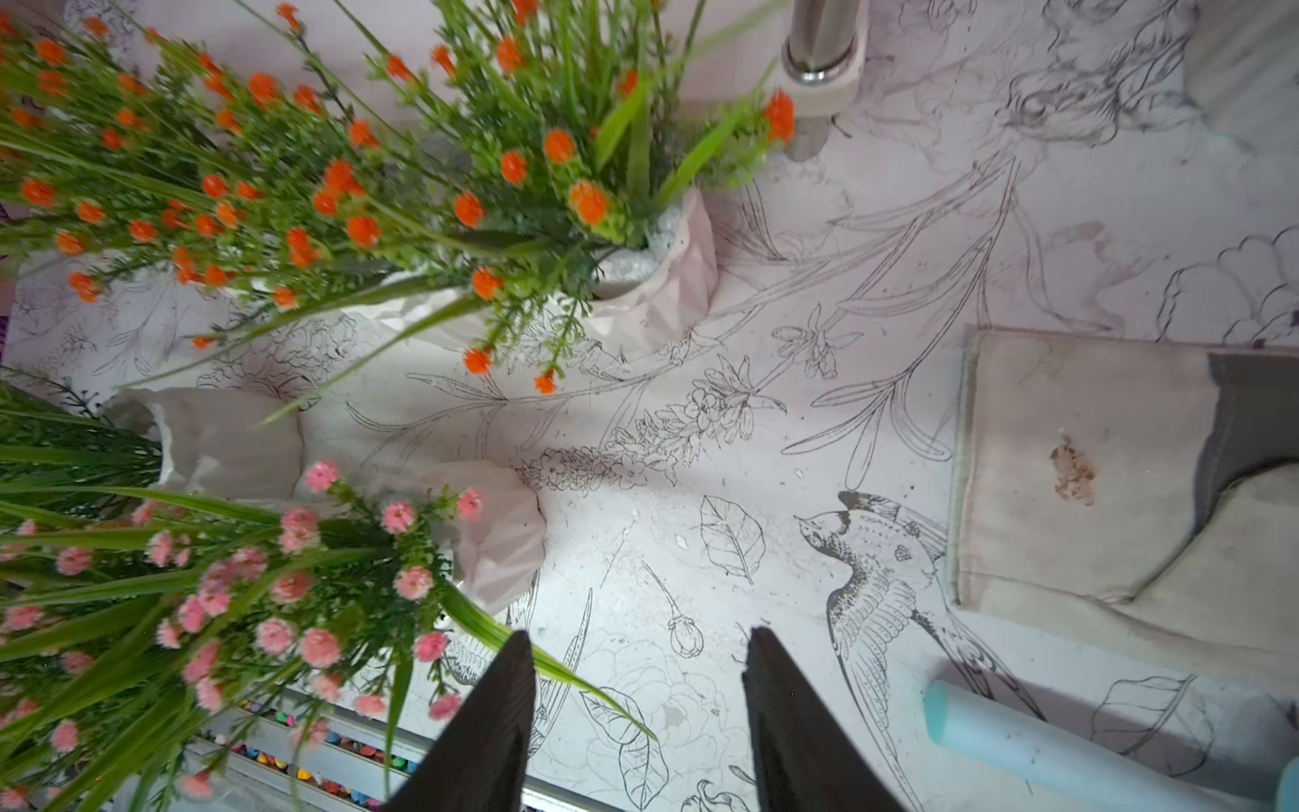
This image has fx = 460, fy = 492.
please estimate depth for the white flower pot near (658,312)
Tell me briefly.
It's about 8.7 in away.

